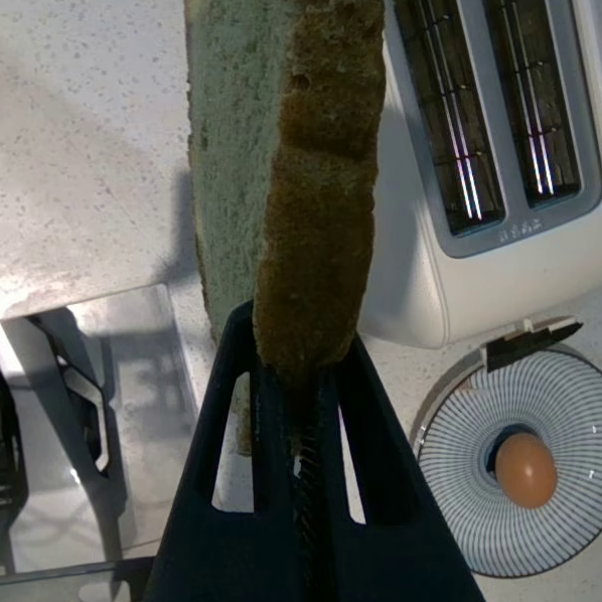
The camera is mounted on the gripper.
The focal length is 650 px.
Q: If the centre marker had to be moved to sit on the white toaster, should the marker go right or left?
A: Right
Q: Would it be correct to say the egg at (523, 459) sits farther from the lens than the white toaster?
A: Yes
